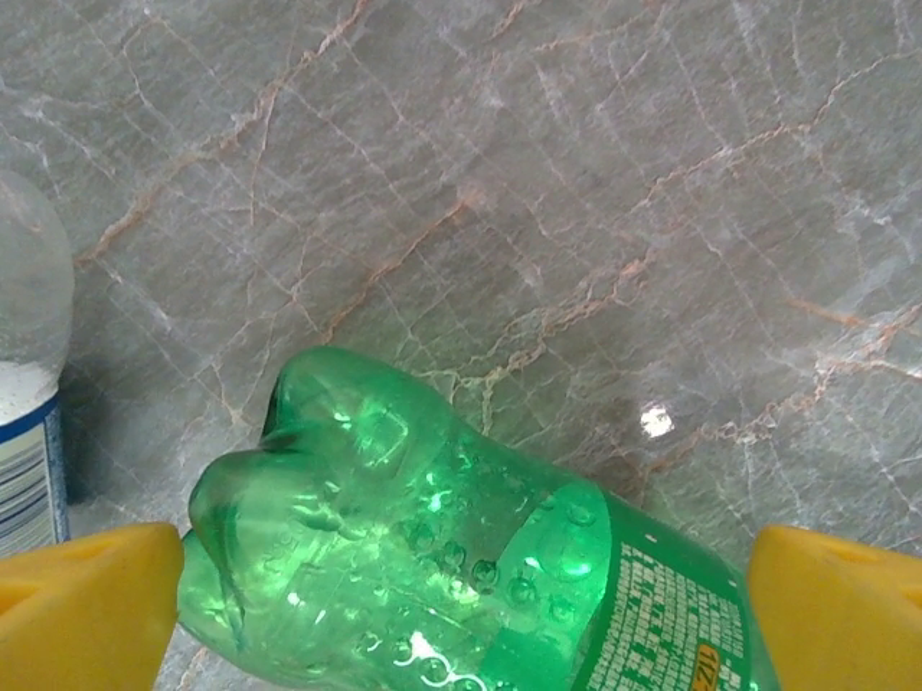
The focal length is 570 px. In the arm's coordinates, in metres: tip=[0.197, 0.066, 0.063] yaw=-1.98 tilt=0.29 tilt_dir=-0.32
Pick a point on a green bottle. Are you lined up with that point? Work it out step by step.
Green bottle: at (382, 550)
Going straight down, the gripper lands at: (469, 552)
Gap right in the picture ≈ -0.014 m
Gap up in the picture ≈ 0.003 m
Picture right, in the arm's axes = (cos(yaw), sin(yaw)) = (cos(-1.98), sin(-1.98)) = (-0.398, -0.917)
Picture up, in the arm's axes = (-sin(yaw), cos(yaw)) = (0.917, -0.398)
Move = gap right × picture right + gap up × picture up = -0.014 × (-0.398, -0.917) + 0.003 × (0.917, -0.398) = (0.008, 0.012) m
New position = tip + move = (0.197, 0.066) + (0.008, 0.012) = (0.205, 0.078) m
Distance to move = √(0.008² + 0.012²) = 0.014 m
Lined up (within 0.02 m)? 0.014 < 0.02, so yes
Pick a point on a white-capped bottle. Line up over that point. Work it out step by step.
White-capped bottle: at (36, 267)
Going straight down, the gripper lands at: (469, 552)
Gap right in the picture ≈ -0.096 m
Gap up in the picture ≈ 0.047 m
Picture right, in the arm's axes = (cos(yaw), sin(yaw)) = (cos(-1.98), sin(-1.98)) = (-0.398, -0.917)
Picture up, in the arm's axes = (-sin(yaw), cos(yaw)) = (0.917, -0.398)
Move = gap right × picture right + gap up × picture up = -0.096 × (-0.398, -0.917) + 0.047 × (0.917, -0.398) = (0.081, 0.069) m
New position = tip + move = (0.197, 0.066) + (0.081, 0.069) = (0.278, 0.135) m
Distance to move = √(0.081² + 0.069²) = 0.106 m
Lined up before the move (within 0.02 m)? 0.106 ≥ 0.02, so no
